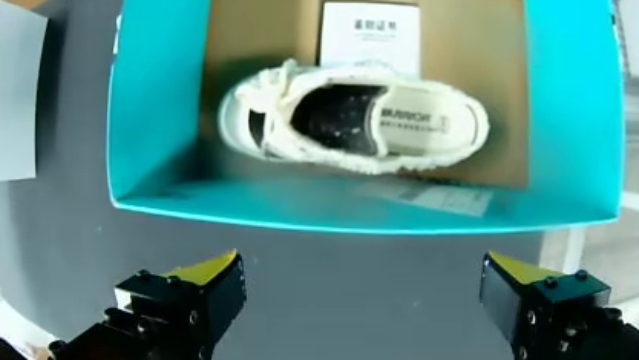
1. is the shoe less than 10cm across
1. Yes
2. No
1.
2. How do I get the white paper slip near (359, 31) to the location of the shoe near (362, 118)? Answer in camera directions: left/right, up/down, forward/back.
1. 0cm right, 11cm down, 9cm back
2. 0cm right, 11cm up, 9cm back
1.
